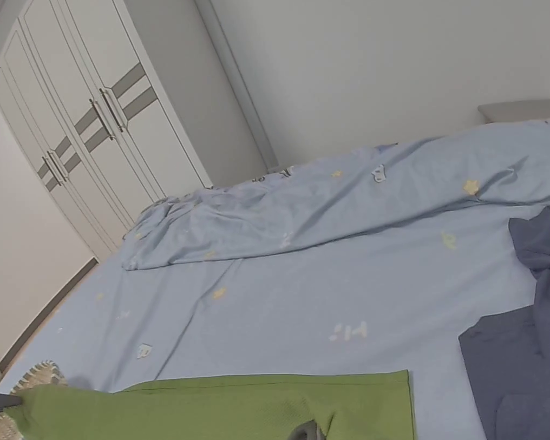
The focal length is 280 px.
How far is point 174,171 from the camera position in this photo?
1389 millimetres

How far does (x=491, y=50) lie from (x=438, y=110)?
382mm

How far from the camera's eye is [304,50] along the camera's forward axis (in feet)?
4.409

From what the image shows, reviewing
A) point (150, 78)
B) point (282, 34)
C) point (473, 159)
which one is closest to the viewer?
point (473, 159)

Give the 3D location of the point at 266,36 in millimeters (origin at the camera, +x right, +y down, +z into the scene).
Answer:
(-69, -948, 1376)

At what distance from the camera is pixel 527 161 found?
1.351 feet

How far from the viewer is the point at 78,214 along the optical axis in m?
1.950

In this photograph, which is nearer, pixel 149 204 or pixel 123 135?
pixel 123 135

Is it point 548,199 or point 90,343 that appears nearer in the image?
point 548,199

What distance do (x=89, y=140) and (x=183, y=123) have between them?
0.701 metres

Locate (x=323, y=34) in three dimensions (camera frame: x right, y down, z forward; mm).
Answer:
(202, -907, 1268)

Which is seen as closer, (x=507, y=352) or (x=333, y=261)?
(x=507, y=352)

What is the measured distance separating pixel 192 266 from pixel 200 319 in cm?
24.1

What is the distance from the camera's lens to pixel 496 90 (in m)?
1.033

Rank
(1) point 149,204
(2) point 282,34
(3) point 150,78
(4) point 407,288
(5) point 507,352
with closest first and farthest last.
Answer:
1. (5) point 507,352
2. (4) point 407,288
3. (3) point 150,78
4. (2) point 282,34
5. (1) point 149,204

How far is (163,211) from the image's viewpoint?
1.126 metres

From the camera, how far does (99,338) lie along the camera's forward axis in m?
0.616

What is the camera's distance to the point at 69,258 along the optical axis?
3.199 meters

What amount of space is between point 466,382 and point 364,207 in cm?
38.2

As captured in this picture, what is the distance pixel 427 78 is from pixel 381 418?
4.682 ft

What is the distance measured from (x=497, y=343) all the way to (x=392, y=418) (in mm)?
142

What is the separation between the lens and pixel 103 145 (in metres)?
1.474

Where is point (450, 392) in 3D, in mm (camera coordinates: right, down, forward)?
(171, 165, 206)
